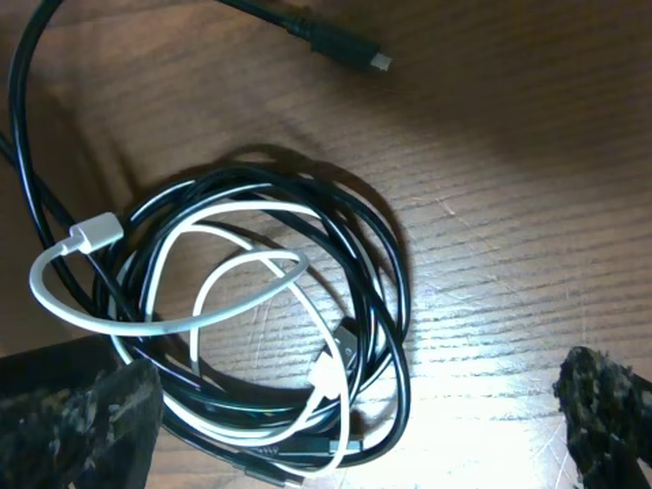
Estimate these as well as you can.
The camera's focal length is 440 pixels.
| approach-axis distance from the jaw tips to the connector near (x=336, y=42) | 0.09 m. |
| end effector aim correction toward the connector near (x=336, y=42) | Left by 0.00 m; up by 0.07 m. |
